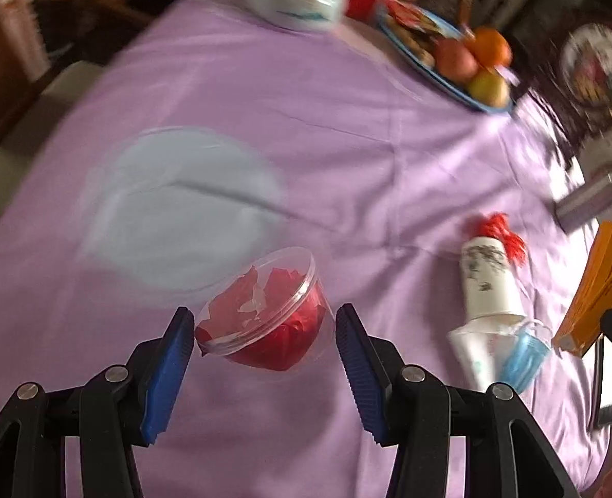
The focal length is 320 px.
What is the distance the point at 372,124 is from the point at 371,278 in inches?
7.23

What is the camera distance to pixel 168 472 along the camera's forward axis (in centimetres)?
15.8

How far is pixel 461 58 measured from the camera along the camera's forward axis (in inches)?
16.02

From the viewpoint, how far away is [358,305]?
24.9 centimetres

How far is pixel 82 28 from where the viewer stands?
0.955 meters

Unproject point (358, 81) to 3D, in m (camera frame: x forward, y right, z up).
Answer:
(0.367, 0.074, 0.215)

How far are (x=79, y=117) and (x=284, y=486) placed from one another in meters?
0.359

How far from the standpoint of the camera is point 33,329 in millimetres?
156

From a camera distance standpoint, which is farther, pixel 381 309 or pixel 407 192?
pixel 407 192

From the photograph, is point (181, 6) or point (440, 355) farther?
point (181, 6)

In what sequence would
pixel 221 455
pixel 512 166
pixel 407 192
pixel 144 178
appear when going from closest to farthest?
pixel 221 455 → pixel 144 178 → pixel 407 192 → pixel 512 166

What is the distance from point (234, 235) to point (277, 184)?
62mm

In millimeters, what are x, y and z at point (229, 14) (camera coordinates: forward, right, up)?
(349, -98, 331)

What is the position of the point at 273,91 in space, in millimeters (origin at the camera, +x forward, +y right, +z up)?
(310, -32, 169)

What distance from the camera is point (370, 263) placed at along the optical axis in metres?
0.268

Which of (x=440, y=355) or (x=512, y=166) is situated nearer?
(x=440, y=355)

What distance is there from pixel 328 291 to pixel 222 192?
0.383ft

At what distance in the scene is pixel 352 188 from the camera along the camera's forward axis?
29.2 cm

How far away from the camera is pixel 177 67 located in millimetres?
283

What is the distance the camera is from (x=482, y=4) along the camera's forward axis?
167.6 centimetres

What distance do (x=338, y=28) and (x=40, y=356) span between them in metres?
0.562

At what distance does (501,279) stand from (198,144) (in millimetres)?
308

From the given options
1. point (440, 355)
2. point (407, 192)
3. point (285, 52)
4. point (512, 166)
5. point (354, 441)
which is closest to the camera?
point (354, 441)
